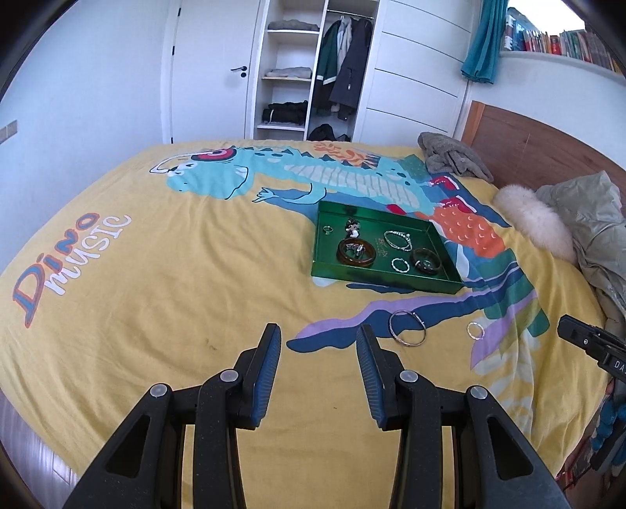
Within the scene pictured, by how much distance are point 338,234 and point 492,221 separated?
0.466 metres

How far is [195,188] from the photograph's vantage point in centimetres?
58.7

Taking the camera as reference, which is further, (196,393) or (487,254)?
(487,254)

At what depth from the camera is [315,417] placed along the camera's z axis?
0.249 m

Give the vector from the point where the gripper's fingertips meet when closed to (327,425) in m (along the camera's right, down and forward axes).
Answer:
(0.012, 0.154, 0.112)

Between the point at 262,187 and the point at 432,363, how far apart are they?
58.4 cm

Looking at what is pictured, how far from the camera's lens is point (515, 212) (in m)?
0.511

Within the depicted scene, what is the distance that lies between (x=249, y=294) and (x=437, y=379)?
1.040 ft

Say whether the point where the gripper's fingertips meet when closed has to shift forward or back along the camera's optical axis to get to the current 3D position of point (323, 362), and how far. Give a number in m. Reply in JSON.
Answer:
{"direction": "forward", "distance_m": 0.174}

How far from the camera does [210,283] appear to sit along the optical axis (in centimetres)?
36.8

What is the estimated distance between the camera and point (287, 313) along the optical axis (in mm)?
356

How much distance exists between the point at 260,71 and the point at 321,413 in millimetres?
1798

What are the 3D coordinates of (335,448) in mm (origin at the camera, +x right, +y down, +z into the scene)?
(20, 210, 221)

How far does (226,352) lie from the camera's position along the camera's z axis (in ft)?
0.956

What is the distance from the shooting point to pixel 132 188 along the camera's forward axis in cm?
58.4

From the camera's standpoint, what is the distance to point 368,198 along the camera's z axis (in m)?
0.655

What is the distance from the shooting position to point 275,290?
0.382m

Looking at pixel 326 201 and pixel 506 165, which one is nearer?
pixel 326 201

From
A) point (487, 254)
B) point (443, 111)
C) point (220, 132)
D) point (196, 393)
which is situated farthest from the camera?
point (220, 132)

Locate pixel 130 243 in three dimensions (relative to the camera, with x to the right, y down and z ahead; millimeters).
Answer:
(-406, -50, 403)

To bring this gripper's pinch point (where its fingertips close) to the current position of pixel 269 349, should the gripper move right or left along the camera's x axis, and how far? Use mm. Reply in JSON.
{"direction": "left", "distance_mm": 20}

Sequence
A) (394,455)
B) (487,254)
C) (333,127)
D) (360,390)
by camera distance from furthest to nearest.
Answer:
(333,127) → (487,254) → (360,390) → (394,455)

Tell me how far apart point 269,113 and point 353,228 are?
151.6 cm

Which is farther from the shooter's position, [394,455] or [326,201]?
[326,201]

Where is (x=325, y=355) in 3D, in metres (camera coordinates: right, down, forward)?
(0.010, 0.120, 0.313)

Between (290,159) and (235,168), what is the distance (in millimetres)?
218

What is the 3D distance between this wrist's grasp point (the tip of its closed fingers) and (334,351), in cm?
20.7
